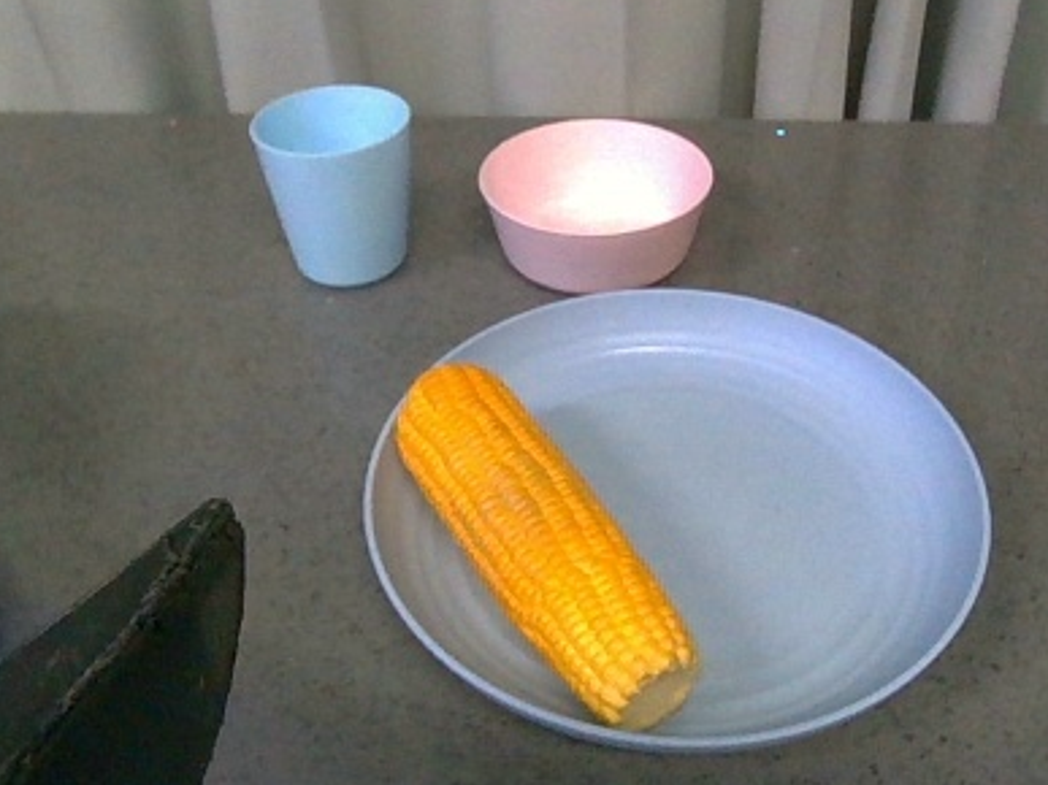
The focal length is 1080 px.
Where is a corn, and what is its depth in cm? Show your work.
Position in the image: (545, 542)
Edges: (487, 586), (602, 504)
Apparent size = sqrt((602 - 487)^2 + (586 - 504)^2) = 141 px
Physical size: about 4.5 cm
Distance from the camera = focal length * physical size / apparent size = 1080 * 4.5 / 141 = 34.5 cm
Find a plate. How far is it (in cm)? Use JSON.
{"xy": [792, 480], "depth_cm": 42.7}
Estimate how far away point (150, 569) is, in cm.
8.6
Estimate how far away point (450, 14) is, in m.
0.699
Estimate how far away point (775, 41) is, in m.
0.683
